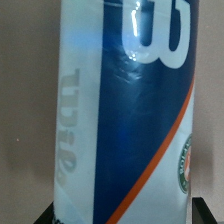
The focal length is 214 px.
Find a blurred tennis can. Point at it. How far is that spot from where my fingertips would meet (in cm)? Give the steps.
Where the fingertips would meet: at (129, 202), depth ≈ 16.4 cm
Blurred tennis can: at (131, 125), depth ≈ 9.0 cm
Forward = object depth − fingertip depth = 9.0 − 16.4 = -7.4 cm
Right of the fingertips ≈ 0.6 cm
Down from the fingertips ≈ -6.0 cm
Straight-line distance = √(forward² + right² + down²) = √((-7.4)² + 0.6² + (-6.0)²) = 9.5 cm
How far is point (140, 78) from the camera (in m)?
0.09
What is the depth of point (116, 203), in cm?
9.2
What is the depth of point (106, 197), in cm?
9.1
